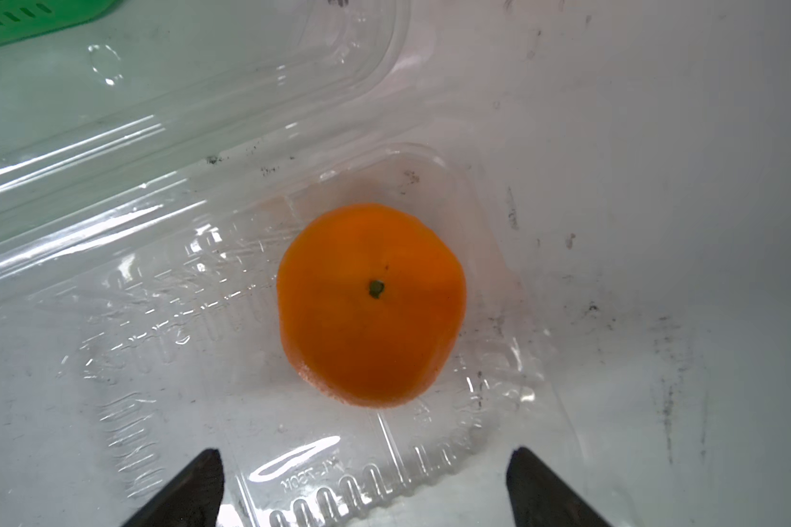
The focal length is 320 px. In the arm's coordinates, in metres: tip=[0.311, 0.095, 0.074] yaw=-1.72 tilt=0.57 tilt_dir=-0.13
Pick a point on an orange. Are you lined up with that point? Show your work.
Orange: pixel (369, 280)
Going straight down, the gripper lands at: (368, 407)
Offset right in the image ≈ 0.000 m
Offset up in the image ≈ 0.052 m
Image right, in the arm's axes = (cos(yaw), sin(yaw)) = (cos(-1.72), sin(-1.72)) = (-0.149, -0.989)
Image up, in the arm's axes = (-sin(yaw), cos(yaw)) = (0.989, -0.149)
Move = offset right × image right + offset up × image up = 0.000 × (-0.149, -0.989) + 0.052 × (0.989, -0.149) = (0.051, -0.008) m
Goal = tip + move = (0.311, 0.095) + (0.051, -0.008) = (0.362, 0.087) m
Length of the move = √(0.051² + (-0.008)²) = 0.052 m
Lined up (within 0.02 m)? 0.052 ≥ 0.02, so no
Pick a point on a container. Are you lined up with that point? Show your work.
Container: pixel (125, 165)
Going straight down, the gripper lands at: (368, 407)
Offset right in the image ≈ -0.127 m
Offset up in the image ≈ 0.113 m
Image right, in the arm's axes = (cos(yaw), sin(yaw)) = (cos(-1.72), sin(-1.72)) = (-0.149, -0.989)
Image up, in the arm's axes = (-sin(yaw), cos(yaw)) = (0.989, -0.149)
Move = offset right × image right + offset up × image up = -0.127 × (-0.149, -0.989) + 0.113 × (0.989, -0.149) = (0.131, 0.109) m
Goal = tip + move = (0.311, 0.095) + (0.131, 0.109) = (0.442, 0.204) m
Length of the move = √(0.131² + 0.109²) = 0.170 m
Lined up (within 0.02 m)? 0.170 ≥ 0.02, so no
